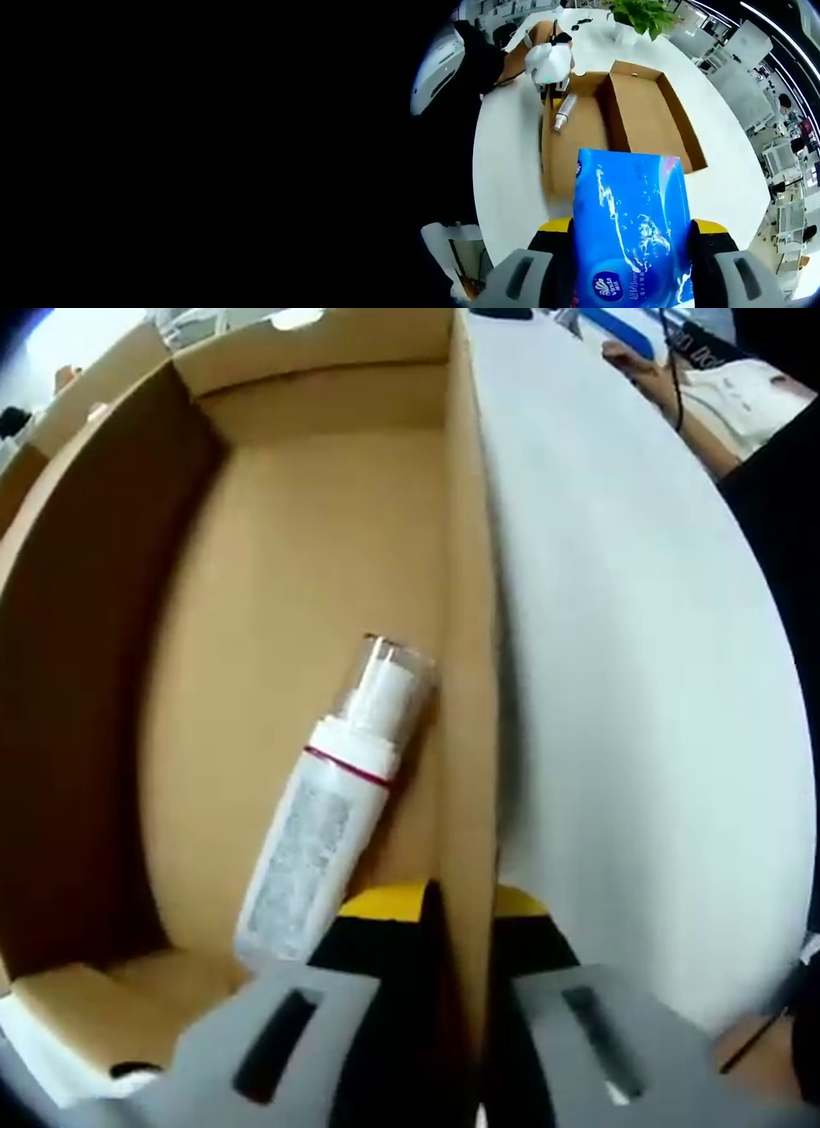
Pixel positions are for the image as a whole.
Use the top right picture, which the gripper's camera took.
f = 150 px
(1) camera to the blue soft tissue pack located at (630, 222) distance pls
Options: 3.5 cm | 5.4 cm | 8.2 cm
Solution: 8.2 cm
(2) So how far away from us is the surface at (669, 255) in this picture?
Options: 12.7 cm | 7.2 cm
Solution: 7.2 cm
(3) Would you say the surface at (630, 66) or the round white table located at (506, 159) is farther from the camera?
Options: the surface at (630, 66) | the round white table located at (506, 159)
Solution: the surface at (630, 66)
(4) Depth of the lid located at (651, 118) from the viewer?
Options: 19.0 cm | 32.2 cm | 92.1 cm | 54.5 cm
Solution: 32.2 cm
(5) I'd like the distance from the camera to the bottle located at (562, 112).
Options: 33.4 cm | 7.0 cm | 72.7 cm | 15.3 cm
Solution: 33.4 cm
